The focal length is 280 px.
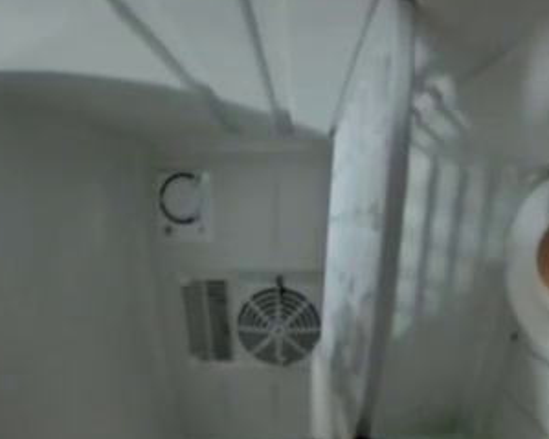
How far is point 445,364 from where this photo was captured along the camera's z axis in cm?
24.5

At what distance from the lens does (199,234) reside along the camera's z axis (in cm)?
26.6

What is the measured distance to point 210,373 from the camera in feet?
0.88

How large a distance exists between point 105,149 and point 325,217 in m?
0.19

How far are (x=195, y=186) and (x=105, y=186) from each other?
78 mm

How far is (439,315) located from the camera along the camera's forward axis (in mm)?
247

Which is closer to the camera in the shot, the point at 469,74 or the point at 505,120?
the point at 469,74

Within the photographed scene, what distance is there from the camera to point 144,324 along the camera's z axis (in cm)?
25.1

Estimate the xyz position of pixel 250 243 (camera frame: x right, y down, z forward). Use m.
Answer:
(-0.022, 0.022, 0.263)

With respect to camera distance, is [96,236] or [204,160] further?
[204,160]

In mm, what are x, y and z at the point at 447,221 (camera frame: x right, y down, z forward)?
(169, -7, 247)

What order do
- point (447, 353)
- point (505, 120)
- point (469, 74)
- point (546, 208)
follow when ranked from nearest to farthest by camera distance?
point (469, 74) < point (505, 120) < point (546, 208) < point (447, 353)

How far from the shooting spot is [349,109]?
160mm

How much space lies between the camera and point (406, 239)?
0.25 m

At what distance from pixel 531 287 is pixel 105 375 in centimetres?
37.7

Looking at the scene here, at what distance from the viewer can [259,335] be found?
10.00 inches

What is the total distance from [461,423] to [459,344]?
0.399 ft

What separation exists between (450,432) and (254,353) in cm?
28.6

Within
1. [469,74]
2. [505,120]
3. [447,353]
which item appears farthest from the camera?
[447,353]

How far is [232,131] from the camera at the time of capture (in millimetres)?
229

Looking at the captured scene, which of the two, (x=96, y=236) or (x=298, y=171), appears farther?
(x=298, y=171)

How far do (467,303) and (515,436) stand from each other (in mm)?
156

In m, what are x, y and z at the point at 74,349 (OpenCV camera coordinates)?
(-0.143, 0.078, 0.163)
